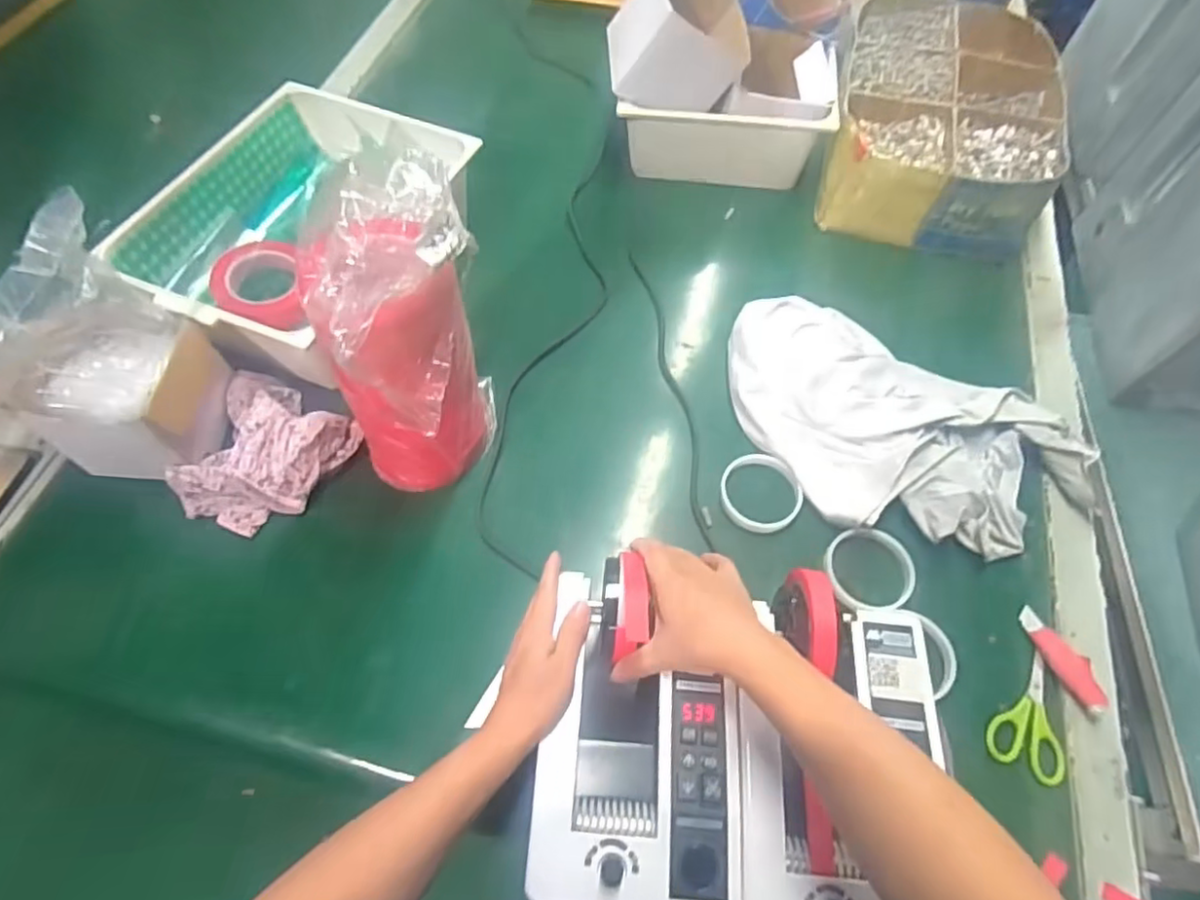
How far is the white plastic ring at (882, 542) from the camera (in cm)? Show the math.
Edges: (824, 568), (915, 568)
True size ≈ 9.0 cm
Size in pixels = 915 − 824 = 91 px
Focal length ≈ 640 px
Distance from the camera = focal length × true size / size in pixels = 640 × 9.0 / 91 = 63.3 cm
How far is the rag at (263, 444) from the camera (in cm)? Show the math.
Edges: (282, 382), (189, 519)
True size ≈ 17.1 cm
Size in pixels = √((282 − 189)² + (519 − 382)²) = 166 px
Distance from the camera = focal length × true size / size in pixels = 640 × 17.1 / 166 = 65.9 cm
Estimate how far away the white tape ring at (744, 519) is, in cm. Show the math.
Edges: (719, 493), (803, 494)
True size ≈ 8.8 cm
Size in pixels = √((803 − 719)² + (494 − 493)²) = 84 px
Distance from the camera = focal length × true size / size in pixels = 640 × 8.8 / 84 = 67.0 cm
